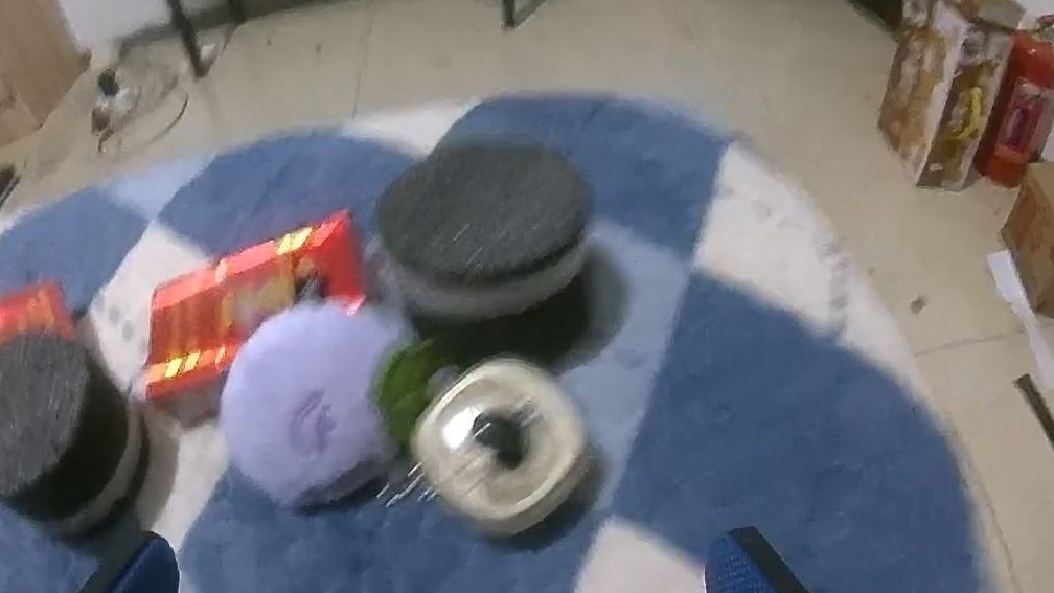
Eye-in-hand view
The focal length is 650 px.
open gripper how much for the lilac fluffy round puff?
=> 5 cm
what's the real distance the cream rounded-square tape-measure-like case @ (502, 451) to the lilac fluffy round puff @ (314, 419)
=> 6 cm
